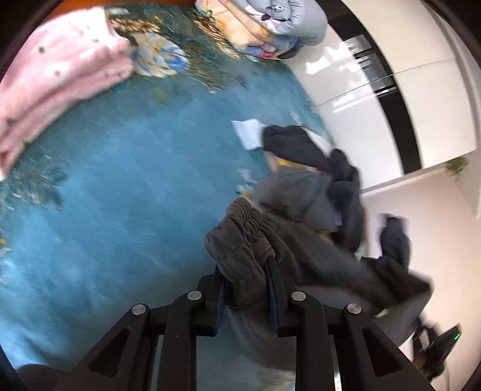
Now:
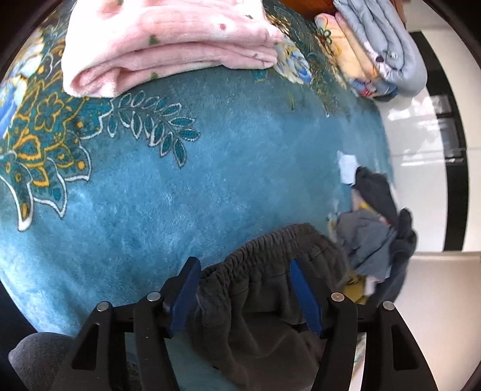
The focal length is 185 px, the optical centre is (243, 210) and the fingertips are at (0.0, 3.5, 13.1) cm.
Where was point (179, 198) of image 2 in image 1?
[66, 236]
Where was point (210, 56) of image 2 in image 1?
[60, 101]
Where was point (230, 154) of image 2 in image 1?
[97, 177]
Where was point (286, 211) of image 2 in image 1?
[175, 204]
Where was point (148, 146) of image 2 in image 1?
[33, 204]
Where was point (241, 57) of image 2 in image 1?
[92, 83]
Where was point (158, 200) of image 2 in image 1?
[52, 244]
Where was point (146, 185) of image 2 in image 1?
[41, 236]
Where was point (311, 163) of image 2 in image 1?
[196, 144]
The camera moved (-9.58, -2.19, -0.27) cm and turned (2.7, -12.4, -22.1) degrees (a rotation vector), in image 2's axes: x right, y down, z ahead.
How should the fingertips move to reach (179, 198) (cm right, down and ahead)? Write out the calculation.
Same point in image 1: (66, 236)
Lens distortion: too large to triangulate
Depth by eye ~ 16.9 cm
Right of the camera ~ -6.1 cm
Down from the camera ~ -1.2 cm
Offset = (right, down, depth) - fingertips = (-6.1, -1.2, 16.9) - (0.0, 3.5, 13.1) = (-6.1, -4.7, 3.8) cm
Would closing now pinch that exact spot? no
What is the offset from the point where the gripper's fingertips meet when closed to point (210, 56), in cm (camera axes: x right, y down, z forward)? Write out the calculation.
Same point in image 1: (60, 101)
Lens distortion: too large to triangulate
Depth by eye ~ 16.5 cm
Right of the camera ~ -4.0 cm
Down from the camera ~ -18.7 cm
Offset = (right, down, depth) - fingertips = (-4.0, -18.7, 16.5) - (0.0, 3.5, 13.1) = (-4.0, -22.2, 3.4) cm
Would closing now pinch that exact spot? no
